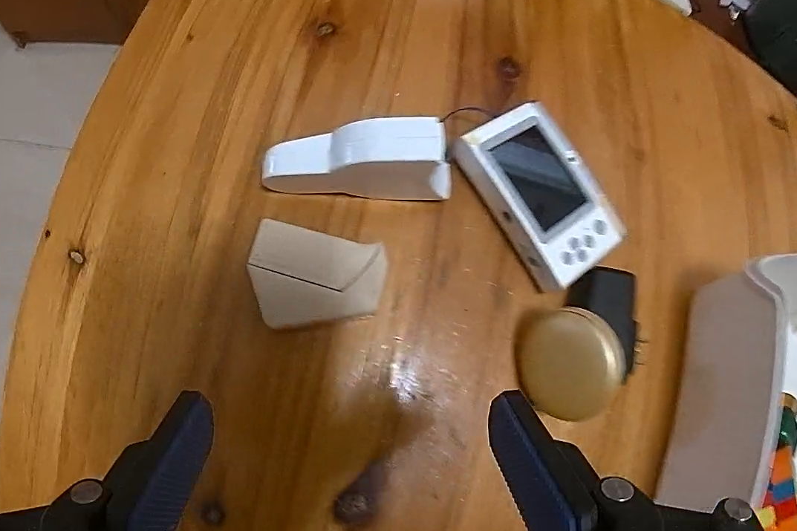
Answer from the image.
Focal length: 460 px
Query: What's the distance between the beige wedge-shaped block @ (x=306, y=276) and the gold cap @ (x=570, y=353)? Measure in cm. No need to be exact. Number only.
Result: 12
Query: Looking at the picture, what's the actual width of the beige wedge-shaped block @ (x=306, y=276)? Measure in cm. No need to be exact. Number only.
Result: 4
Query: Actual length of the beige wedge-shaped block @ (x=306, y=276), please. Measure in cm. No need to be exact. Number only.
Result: 6
